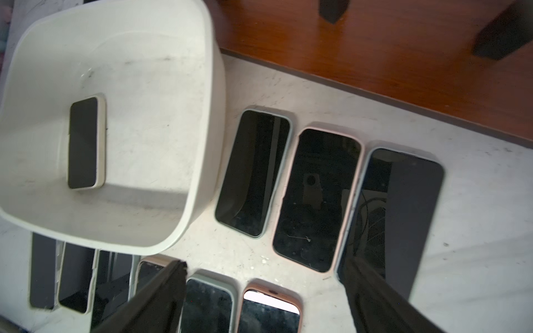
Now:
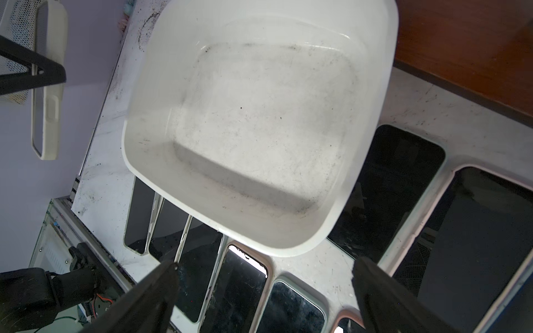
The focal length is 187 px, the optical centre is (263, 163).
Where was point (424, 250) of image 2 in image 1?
[293, 207]
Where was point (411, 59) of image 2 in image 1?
[254, 52]
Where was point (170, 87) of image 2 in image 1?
[54, 120]
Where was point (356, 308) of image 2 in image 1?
[258, 278]
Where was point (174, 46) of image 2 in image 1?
[47, 76]
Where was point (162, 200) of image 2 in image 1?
[63, 241]
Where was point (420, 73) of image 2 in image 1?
[264, 63]
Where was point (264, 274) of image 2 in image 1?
hidden
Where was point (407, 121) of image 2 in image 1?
[265, 104]
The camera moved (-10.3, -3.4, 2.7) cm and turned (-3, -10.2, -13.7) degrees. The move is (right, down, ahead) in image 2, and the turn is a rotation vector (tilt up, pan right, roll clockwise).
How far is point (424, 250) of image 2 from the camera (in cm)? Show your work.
Match in image 1: (293, 207)
Lens distortion: small
With the camera's turn undone = (293, 207) rotated by (3, 10.2, 13.7) degrees = (317, 208)
Parallax in x = 317 − 424 = -107 px
Pixels from centre = 317 − 263 = 54 px
Depth = (focal length × move right − pixels from centre × move ahead) / parallax = (187 × (-10.3) − 54 × 2.7) / (-107) = (-1926.1 − 145.8) / (-107) = -2071.9 / (-107) = 19.4 cm
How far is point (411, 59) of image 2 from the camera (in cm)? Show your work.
Match in image 1: (254, 52)
Lens distortion: small, but non-square pixels can throw off triangulation
Estimated depth ≈ 21.3 cm
